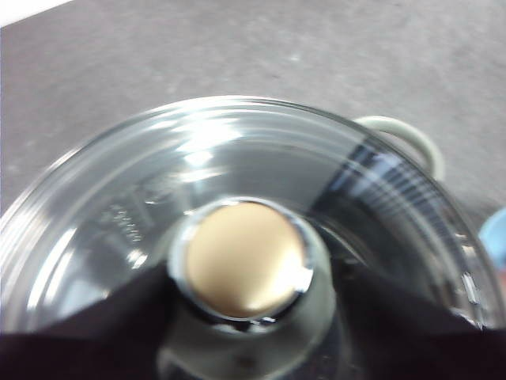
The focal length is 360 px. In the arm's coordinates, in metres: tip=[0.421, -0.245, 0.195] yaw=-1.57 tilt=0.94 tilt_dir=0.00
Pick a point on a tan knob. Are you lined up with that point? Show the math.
Tan knob: pixel (245, 251)
Spot straight below the gripper: (258, 263)
Gap right in the picture ≈ -0.004 m
Gap up in the picture ≈ -0.001 m
Picture right, in the arm's axes = (cos(yaw), sin(yaw)) = (cos(-1.57), sin(-1.57)) = (0.001, -1.000)
Picture up, in the arm's axes = (-sin(yaw), cos(yaw)) = (1.000, 0.001)
Move = gap right × picture right + gap up × picture up = -0.004 × (0.001, -1.000) + (-0.001) × (1.000, 0.001) = (-0.001, 0.004) m
Target = tip + move = (0.421, -0.245) + (-0.001, 0.004) = (0.420, -0.241) m
Length of the move = √((-0.001)² + 0.004²) = 0.004 m
Lined up (within 0.02 m)? 0.004 < 0.02, so yes
